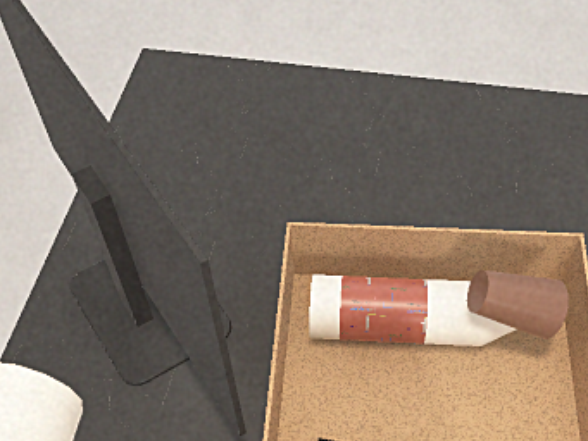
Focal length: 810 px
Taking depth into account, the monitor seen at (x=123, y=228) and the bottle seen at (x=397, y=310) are 36.6 centimetres apart.
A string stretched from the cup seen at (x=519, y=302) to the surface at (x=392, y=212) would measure 32.7 centimetres.
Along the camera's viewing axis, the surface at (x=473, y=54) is 278.6 centimetres out.
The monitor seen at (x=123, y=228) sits 99.3 centimetres from the camera.
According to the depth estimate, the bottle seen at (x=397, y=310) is 105.6 centimetres from the camera.
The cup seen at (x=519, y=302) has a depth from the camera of 98.8 centimetres.
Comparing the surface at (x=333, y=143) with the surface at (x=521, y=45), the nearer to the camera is the surface at (x=333, y=143).
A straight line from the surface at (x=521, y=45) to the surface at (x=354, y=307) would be 201.2 centimetres long.
